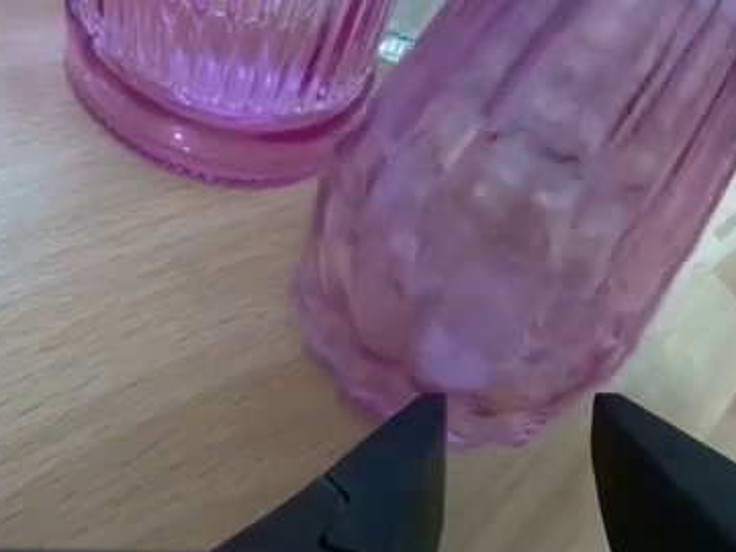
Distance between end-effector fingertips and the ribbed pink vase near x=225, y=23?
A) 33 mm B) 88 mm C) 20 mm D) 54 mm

B)

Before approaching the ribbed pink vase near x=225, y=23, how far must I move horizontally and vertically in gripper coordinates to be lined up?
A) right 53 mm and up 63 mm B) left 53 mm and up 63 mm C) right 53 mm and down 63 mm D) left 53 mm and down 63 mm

B)

